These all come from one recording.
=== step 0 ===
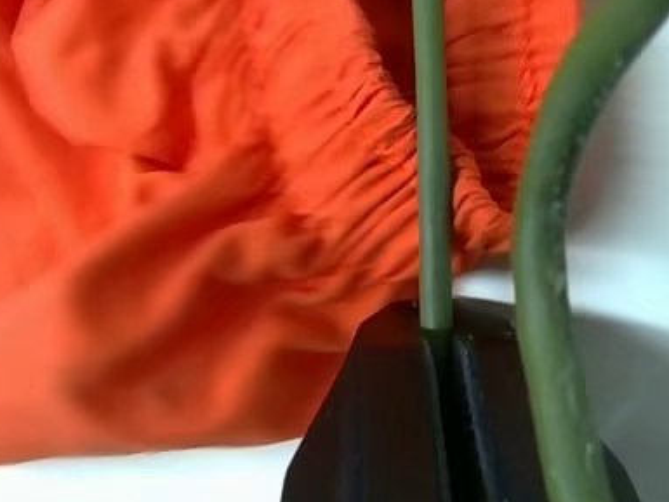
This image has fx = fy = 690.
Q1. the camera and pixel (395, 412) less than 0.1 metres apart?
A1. Yes

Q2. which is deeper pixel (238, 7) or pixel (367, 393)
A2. Pixel (238, 7) is further away.

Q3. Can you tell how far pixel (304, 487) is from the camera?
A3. That's 0.065 metres.

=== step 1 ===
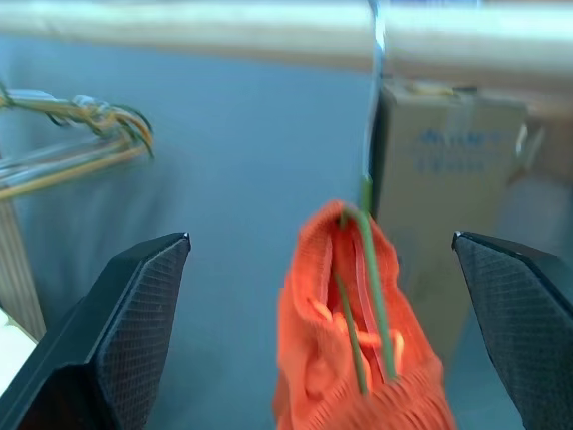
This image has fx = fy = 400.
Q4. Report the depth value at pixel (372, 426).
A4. The camera is 0.098 metres from pixel (372, 426).

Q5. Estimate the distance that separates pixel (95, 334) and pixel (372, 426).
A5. Approximately 0.071 metres.

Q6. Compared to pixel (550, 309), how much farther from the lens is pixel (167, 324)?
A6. Looks like 0.022 metres.

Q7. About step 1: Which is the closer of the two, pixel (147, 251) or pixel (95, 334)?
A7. Pixel (95, 334) sits closer.

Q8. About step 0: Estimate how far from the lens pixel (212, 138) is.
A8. It's about 0.103 metres away.

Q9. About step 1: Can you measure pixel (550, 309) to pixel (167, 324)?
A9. Roughly 0.077 metres in a straight line.

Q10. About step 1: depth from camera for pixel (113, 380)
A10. Pixel (113, 380) sits about 0.063 metres away.

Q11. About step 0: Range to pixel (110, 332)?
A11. Its depth is about 0.102 metres.

